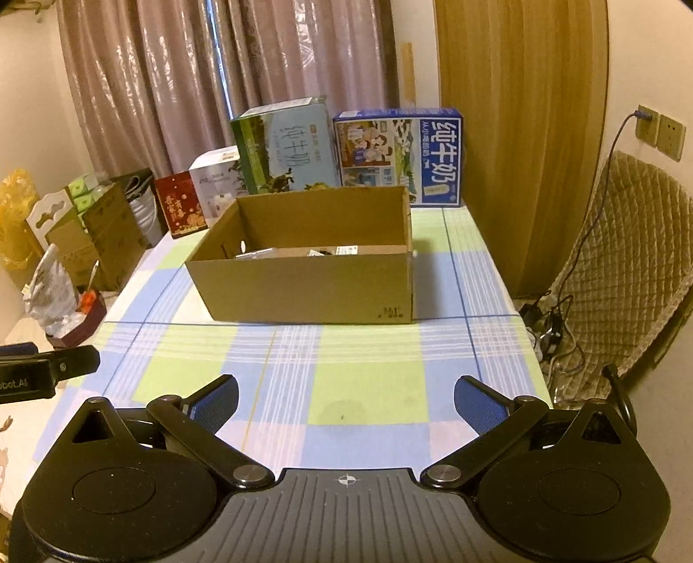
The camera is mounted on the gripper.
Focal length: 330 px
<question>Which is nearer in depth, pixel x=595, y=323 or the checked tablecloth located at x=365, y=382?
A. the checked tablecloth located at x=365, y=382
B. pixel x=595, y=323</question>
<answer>A</answer>
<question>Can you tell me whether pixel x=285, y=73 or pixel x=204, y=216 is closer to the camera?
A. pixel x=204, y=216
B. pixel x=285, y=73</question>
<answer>A</answer>
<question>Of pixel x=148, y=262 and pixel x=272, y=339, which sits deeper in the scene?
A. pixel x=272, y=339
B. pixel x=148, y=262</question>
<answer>B</answer>
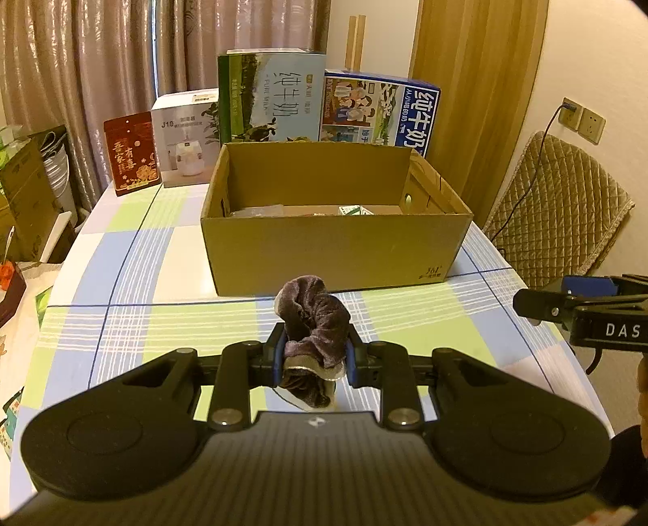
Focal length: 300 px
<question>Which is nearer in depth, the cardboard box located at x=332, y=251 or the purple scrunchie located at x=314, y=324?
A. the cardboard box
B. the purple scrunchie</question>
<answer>B</answer>
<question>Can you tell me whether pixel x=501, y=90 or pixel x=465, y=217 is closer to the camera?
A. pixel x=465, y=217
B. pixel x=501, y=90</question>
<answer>A</answer>
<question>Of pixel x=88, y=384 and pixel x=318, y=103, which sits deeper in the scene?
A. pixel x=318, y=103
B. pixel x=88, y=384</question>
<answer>A</answer>
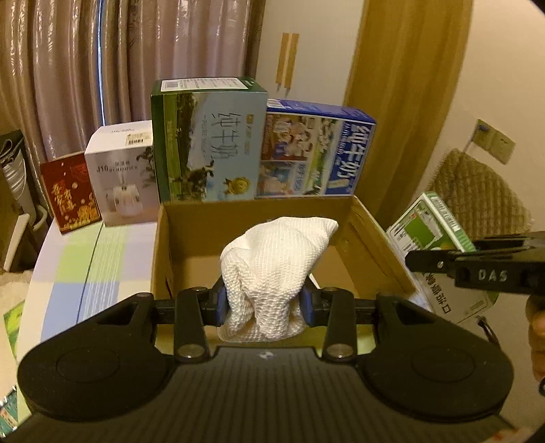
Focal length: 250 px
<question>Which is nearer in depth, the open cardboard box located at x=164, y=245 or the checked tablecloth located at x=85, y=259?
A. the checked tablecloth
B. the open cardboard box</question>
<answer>B</answer>
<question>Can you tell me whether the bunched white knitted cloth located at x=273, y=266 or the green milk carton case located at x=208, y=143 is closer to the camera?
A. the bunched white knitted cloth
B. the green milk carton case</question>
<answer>A</answer>
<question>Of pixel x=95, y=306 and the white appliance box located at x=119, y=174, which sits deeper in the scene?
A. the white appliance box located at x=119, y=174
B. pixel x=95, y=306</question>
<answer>A</answer>
